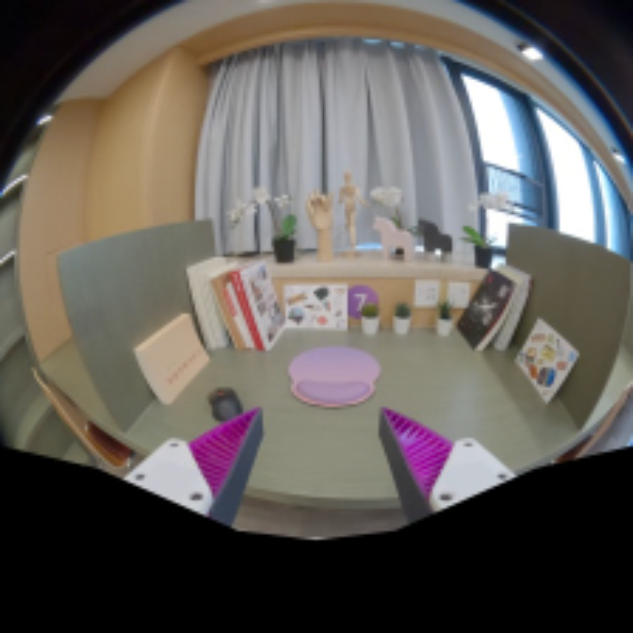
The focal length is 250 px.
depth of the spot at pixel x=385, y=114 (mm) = 845
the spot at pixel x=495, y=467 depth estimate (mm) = 63
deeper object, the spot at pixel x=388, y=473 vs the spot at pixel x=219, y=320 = spot at pixel x=219, y=320
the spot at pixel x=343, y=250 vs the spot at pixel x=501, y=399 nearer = spot at pixel x=501, y=399
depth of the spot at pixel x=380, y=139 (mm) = 908
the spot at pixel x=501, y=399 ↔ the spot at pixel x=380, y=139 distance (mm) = 1132
